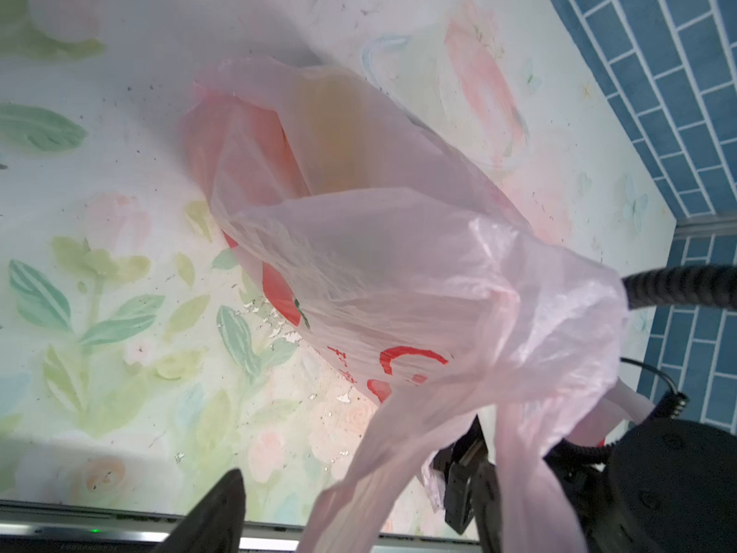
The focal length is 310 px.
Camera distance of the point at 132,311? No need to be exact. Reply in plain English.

By my estimate, the point at 132,311 is 224 mm from the camera.

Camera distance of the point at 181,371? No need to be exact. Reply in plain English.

By my estimate, the point at 181,371 is 239 mm from the camera.

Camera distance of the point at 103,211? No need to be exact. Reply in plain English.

By my estimate, the point at 103,211 is 218 mm from the camera.

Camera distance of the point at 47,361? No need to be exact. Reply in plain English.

By my estimate, the point at 47,361 is 199 mm from the camera.

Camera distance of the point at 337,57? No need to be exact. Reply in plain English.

By my estimate, the point at 337,57 is 313 mm from the camera.

